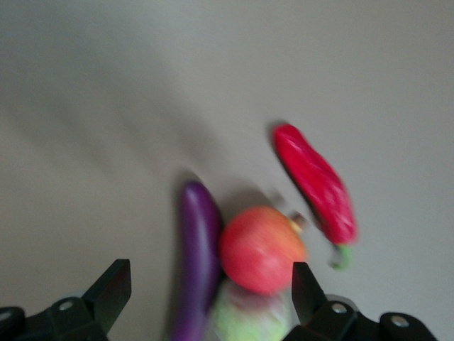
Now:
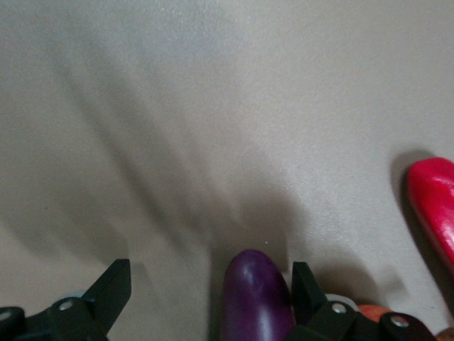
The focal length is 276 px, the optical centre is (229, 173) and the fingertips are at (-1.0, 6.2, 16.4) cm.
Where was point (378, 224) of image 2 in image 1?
[262, 161]
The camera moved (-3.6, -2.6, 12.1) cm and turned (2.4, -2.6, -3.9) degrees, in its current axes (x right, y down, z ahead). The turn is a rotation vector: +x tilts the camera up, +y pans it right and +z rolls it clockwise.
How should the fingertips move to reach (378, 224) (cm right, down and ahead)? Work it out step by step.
Same point in image 1: (262, 161)
Lens distortion: small
Without the rotation = (262, 161) rotated by (-2.4, 2.6, 3.9) degrees = (275, 175)
Disparity in x = 275 − 378 = -103 px
Pixels from centre = 275 − 229 = 46 px
Depth = (focal length × move right − pixels from centre × move ahead) / disparity = (276 × (-3.6) − 46 × 12.1) / (-103) = (-993.6 − 556.6) / (-103) = -1550.2 / (-103) = 15.1 cm
Right of the camera = (x − centre x) × depth / focal length = (378 − 229) × 15.1 / 276 = 8.2 cm
Down from the camera = (y − centre y) × depth / focal length = (224 − 173) × 15.1 / 276 = 2.8 cm
From the fingertips = (right, down, depth) − fingertips = (8.2, 2.8, 15.1) − (-1.0, 6.2, 16.4) = (9.2, -3.4, -1.3) cm
Is that point where the fingertips would close? no
